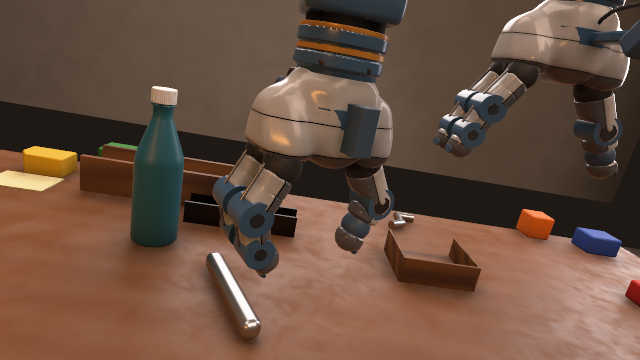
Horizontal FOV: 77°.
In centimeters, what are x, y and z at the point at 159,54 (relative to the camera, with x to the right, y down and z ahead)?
(-177.2, -138.6, 442.4)

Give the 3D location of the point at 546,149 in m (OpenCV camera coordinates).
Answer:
(2.829, -0.381, 5.004)

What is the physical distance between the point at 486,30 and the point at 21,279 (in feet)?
16.472

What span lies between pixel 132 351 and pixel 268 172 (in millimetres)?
208

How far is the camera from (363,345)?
38.8cm

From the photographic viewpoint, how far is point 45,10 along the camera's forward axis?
4.232 m

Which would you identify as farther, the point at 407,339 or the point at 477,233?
the point at 477,233

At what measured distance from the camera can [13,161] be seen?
67.0 centimetres

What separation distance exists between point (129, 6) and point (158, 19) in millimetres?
315

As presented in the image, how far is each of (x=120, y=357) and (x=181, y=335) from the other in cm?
5.1

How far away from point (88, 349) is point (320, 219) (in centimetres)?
40.6

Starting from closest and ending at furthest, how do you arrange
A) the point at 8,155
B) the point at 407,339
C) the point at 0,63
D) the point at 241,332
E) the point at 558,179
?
the point at 241,332 → the point at 407,339 → the point at 8,155 → the point at 0,63 → the point at 558,179

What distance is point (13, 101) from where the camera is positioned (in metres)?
4.483

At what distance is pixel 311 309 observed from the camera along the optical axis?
1.405 ft

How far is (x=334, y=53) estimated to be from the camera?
23.9cm

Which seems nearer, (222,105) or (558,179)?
(222,105)

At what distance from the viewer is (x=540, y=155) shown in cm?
502.3

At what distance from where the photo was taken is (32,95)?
4476 millimetres

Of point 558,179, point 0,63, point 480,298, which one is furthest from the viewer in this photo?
point 558,179

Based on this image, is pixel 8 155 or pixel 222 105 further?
pixel 222 105

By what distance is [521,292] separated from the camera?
55.6 cm

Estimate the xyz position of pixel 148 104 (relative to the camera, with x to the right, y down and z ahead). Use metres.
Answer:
(-1.959, -0.862, 4.575)

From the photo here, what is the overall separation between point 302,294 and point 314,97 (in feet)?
0.904
